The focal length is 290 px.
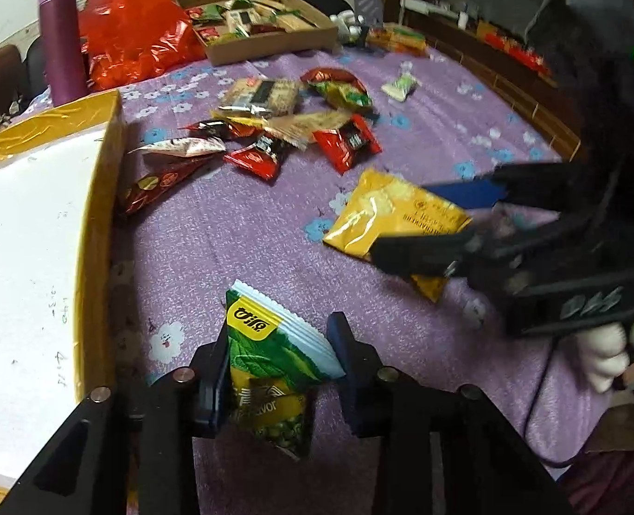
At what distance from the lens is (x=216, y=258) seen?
5.91 inches

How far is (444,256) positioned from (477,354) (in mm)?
81

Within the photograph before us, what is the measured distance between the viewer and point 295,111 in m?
0.253

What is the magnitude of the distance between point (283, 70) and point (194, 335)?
0.340 metres

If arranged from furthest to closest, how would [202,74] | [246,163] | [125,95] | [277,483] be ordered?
[202,74] → [125,95] → [246,163] → [277,483]

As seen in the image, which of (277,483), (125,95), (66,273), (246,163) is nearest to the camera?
(277,483)

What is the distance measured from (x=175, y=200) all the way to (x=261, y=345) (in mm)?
128

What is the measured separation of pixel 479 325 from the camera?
148 mm

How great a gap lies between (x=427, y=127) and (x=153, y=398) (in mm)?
324

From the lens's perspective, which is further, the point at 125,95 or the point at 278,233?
the point at 125,95

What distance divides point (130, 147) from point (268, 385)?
0.230 meters

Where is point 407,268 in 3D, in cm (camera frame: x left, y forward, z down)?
(-3.7, 11.4, 0.5)

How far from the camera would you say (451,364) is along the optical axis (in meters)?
0.133

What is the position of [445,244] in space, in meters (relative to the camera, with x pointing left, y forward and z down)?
(-0.048, 0.099, -0.004)

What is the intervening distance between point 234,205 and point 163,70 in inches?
11.87

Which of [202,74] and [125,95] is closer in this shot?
[125,95]

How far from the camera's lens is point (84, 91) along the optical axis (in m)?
0.250

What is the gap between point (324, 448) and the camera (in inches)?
4.03

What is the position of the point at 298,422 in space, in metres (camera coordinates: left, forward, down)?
(0.005, 0.087, 0.057)

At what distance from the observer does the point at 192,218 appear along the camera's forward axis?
163 millimetres

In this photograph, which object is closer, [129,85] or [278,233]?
[278,233]

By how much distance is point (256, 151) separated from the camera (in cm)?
19.1

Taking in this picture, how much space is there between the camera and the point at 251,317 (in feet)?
0.317
